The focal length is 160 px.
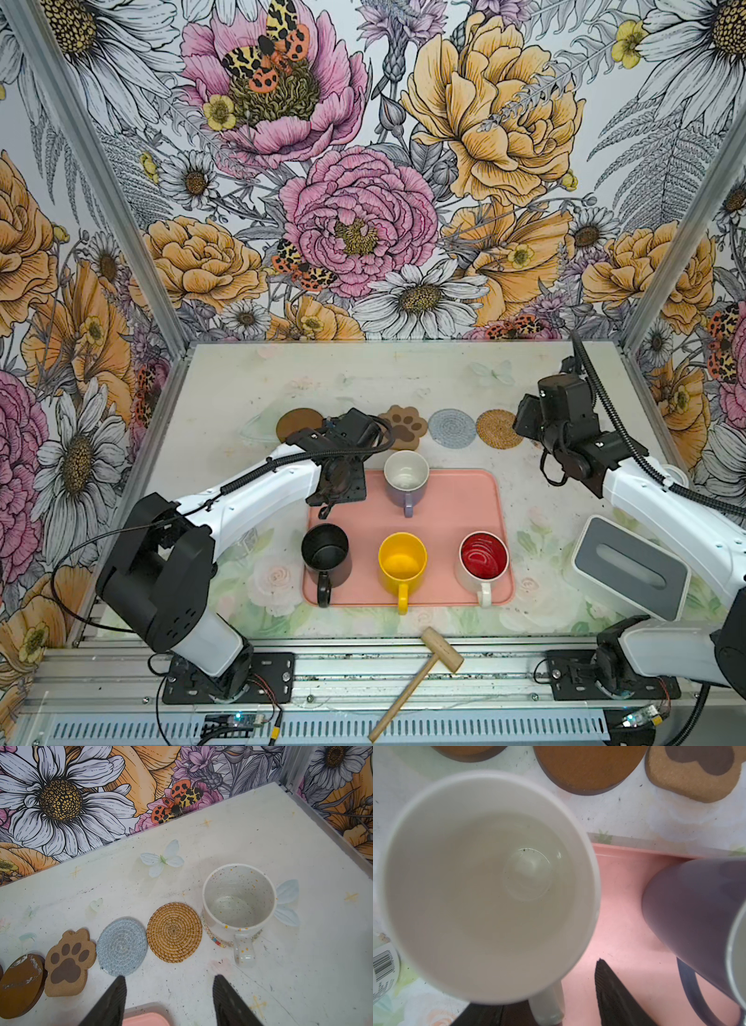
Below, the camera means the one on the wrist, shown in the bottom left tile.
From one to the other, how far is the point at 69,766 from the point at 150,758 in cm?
16.8

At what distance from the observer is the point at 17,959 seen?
11.64 inches

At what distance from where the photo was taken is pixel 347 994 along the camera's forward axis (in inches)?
9.22

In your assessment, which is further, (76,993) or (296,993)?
(76,993)

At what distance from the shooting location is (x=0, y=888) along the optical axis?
417mm

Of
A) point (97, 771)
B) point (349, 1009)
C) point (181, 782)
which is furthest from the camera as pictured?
point (181, 782)

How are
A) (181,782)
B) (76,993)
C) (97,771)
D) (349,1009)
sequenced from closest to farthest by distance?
(349,1009) < (76,993) < (97,771) < (181,782)

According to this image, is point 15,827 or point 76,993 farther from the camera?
point 15,827

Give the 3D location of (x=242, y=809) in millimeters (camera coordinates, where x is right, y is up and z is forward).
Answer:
(137, 178, 419)

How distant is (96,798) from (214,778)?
1.008 feet

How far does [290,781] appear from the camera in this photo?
473 mm

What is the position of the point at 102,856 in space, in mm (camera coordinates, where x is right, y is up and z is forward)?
(-235, 74, 415)

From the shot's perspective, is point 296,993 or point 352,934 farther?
point 352,934

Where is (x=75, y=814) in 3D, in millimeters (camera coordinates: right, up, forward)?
(-285, 169, 378)

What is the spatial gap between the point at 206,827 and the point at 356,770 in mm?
284

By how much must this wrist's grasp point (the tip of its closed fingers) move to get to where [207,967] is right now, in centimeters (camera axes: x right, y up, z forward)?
(4.4, -7.4, 17.2)

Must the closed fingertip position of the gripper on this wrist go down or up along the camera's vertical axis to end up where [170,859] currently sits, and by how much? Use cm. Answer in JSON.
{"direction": "up", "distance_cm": 11.1}

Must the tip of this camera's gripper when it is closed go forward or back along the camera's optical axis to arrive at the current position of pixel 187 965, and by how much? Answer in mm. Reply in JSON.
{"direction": "forward", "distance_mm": 176}

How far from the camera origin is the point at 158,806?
1.431 feet

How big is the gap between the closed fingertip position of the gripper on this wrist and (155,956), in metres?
0.206

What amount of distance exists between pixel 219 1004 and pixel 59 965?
13.96 inches

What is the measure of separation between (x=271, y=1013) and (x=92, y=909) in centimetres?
37.7

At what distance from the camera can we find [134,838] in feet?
1.412

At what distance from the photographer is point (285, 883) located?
0.317 meters

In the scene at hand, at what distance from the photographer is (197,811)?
442 mm

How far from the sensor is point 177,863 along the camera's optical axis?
0.370 meters

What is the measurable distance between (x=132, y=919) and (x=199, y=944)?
0.142 metres
